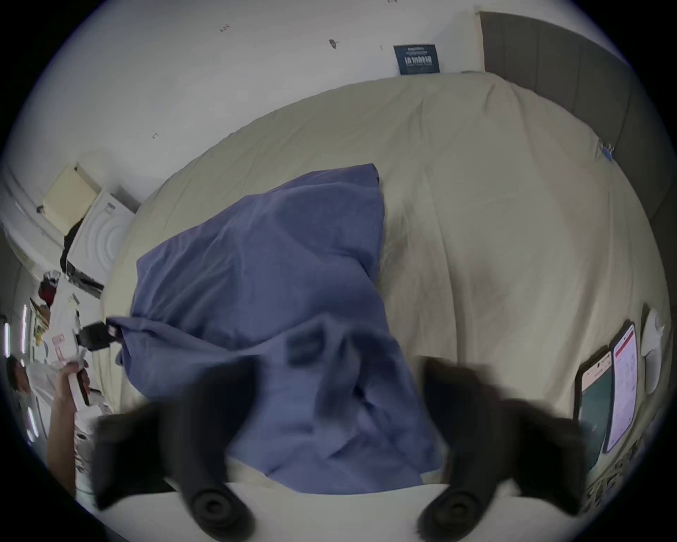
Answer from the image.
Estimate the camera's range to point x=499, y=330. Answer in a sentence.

Point x=499, y=330 sits about 129mm away.

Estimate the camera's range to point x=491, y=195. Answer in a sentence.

Point x=491, y=195 sits about 173mm away.

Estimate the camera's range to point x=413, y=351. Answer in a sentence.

Point x=413, y=351 sits about 149mm away.

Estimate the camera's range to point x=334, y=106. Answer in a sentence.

Point x=334, y=106 sits about 407mm away.

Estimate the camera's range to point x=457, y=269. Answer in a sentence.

Point x=457, y=269 sits about 161mm away.

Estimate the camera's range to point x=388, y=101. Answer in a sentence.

Point x=388, y=101 sits about 331mm away.

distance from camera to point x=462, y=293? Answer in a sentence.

Its depth is about 152mm.

